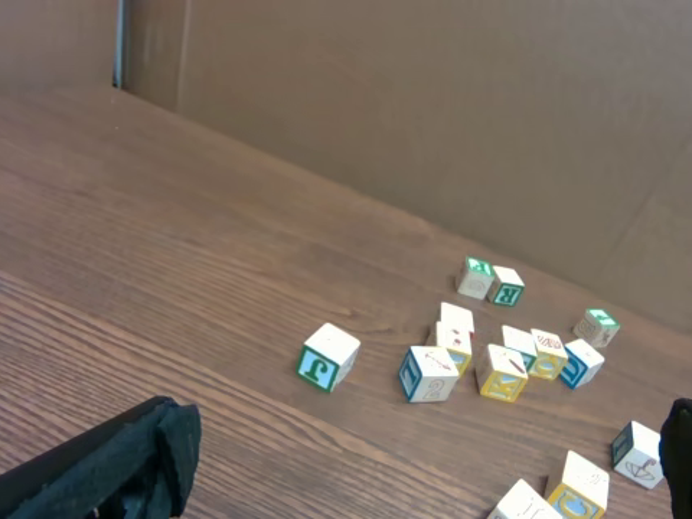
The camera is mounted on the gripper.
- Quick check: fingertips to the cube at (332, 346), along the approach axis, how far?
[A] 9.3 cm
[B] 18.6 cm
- B
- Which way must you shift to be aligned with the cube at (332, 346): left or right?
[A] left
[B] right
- A
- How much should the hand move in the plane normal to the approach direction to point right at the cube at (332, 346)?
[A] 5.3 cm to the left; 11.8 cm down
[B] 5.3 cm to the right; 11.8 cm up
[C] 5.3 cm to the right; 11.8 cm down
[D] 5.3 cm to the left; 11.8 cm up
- A
